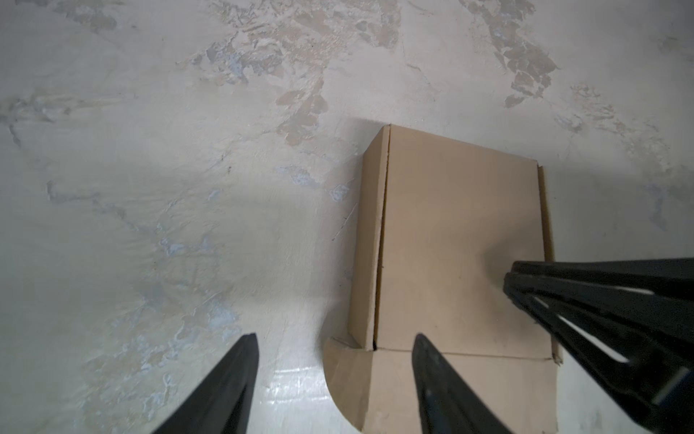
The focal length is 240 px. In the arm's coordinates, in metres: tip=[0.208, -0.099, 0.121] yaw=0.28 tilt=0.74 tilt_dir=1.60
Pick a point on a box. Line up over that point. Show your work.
Box: pixel (449, 220)
Spot straight below the gripper: (301, 310)
Offset right in the image ≈ 0.107 m
Offset up in the image ≈ 0.063 m
Image right, in the arm's axes = (cos(yaw), sin(yaw)) = (cos(0.28), sin(0.28)) = (0.961, 0.276)
Image up, in the arm's axes = (-sin(yaw), cos(yaw)) = (-0.276, 0.961)
Move = offset right × image right + offset up × image up = 0.107 × (0.961, 0.276) + 0.063 × (-0.276, 0.961) = (0.085, 0.090) m
New position = tip + move = (0.208, -0.099) + (0.085, 0.090) = (0.293, -0.009) m
Distance to move = √(0.085² + 0.090²) = 0.124 m
Lined up before the move (within 0.02 m)? 0.124 ≥ 0.02, so no
